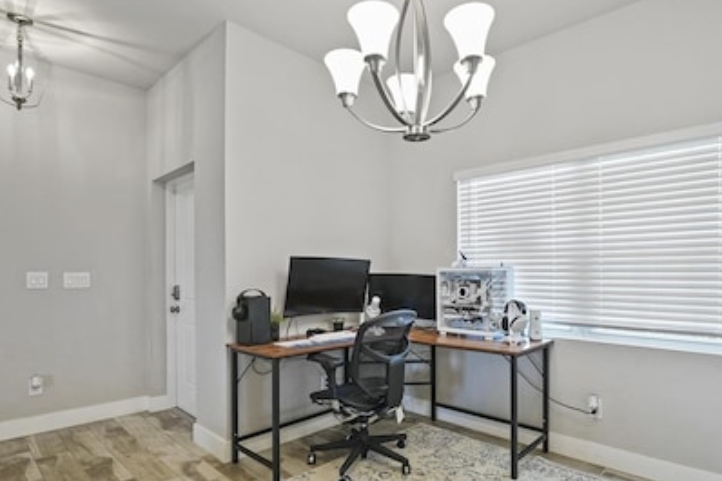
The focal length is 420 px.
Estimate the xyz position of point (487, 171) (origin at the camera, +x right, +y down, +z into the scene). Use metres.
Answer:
(1.00, -0.52, 3.25)

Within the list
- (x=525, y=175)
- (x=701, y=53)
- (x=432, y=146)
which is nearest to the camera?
(x=701, y=53)

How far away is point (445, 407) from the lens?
11.0 ft

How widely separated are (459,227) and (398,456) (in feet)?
6.03

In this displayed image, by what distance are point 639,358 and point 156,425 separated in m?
3.67

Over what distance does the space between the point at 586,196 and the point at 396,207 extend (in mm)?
1688

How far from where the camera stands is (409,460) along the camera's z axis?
8.82ft

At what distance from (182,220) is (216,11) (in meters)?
1.82

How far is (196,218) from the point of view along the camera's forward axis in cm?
329

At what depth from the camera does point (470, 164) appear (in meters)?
3.41

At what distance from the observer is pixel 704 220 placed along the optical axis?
2.24 meters

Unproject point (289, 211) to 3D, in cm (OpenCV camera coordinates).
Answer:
(-51, -20, 332)

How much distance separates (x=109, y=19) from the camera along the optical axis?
317 cm

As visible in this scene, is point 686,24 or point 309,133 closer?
point 686,24

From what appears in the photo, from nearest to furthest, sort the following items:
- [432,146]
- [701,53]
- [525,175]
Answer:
[701,53], [525,175], [432,146]

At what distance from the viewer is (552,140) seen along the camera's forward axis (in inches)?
116

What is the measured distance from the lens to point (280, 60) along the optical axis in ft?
11.1

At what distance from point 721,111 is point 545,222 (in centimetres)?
116

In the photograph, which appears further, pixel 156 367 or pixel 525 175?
pixel 156 367

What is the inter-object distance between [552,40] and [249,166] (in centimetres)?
231

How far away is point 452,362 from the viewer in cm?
338

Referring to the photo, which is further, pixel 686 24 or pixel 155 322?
pixel 155 322

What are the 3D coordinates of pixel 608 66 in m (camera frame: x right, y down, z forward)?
(1.63, -1.12, 2.70)
